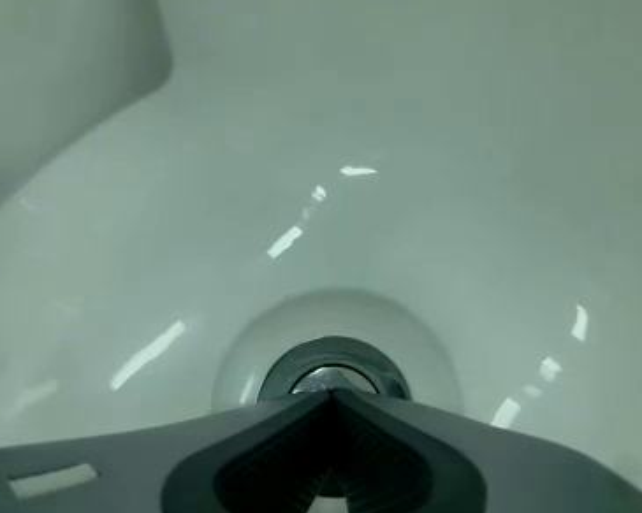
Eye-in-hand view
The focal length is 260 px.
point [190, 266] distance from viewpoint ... 13 inches
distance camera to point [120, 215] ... 13 inches
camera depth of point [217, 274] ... 14 inches
